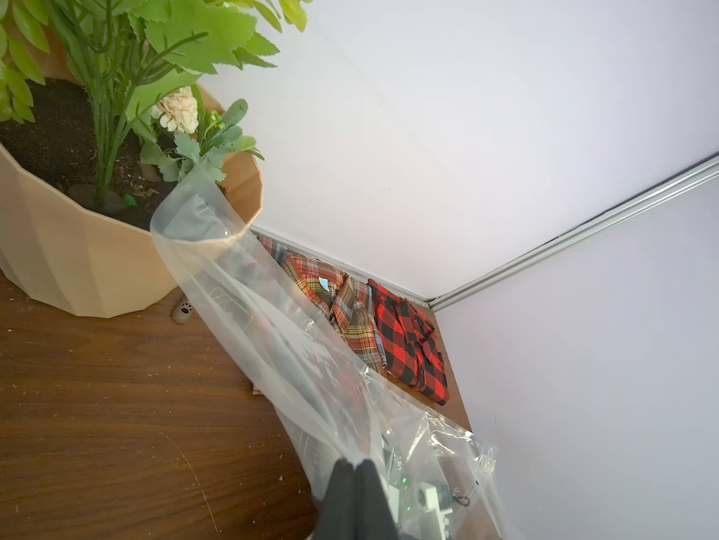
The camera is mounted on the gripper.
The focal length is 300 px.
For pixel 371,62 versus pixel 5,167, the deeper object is pixel 371,62.
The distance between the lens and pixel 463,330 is 919mm.
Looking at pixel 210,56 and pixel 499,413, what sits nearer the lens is pixel 210,56.
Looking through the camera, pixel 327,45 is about 319mm away.
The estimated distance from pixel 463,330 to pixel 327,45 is 793mm.
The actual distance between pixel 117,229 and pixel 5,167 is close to 54mm.
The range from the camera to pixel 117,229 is 184mm.
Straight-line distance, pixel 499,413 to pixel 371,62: 831mm.
